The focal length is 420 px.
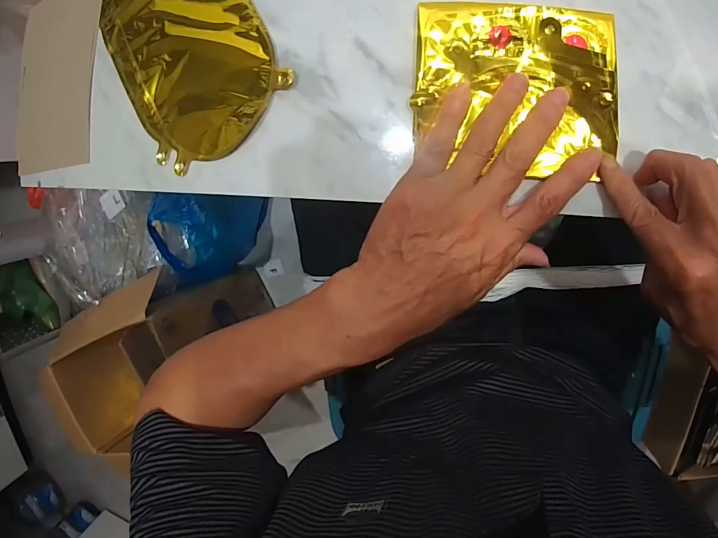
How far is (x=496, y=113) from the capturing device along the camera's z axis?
229 millimetres

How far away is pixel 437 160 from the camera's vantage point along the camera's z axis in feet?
0.782

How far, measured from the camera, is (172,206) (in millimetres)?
664

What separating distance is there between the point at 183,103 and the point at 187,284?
56.7 cm

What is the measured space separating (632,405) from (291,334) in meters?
0.582

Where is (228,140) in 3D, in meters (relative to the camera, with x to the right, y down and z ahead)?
(-0.098, -0.090, 0.284)

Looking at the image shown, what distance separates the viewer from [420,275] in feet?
0.806

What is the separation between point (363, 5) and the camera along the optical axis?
0.243 meters

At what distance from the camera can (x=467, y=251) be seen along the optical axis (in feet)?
0.779

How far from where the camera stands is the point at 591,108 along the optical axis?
216mm

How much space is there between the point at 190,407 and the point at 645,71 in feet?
1.323

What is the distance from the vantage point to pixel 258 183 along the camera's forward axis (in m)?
0.289

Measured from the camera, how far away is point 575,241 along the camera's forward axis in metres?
0.482

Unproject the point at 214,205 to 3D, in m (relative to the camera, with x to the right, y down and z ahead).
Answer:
(-0.269, -0.108, 0.732)

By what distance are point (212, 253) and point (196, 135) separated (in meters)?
0.486

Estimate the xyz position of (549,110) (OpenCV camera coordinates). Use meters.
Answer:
(0.114, -0.096, 0.222)
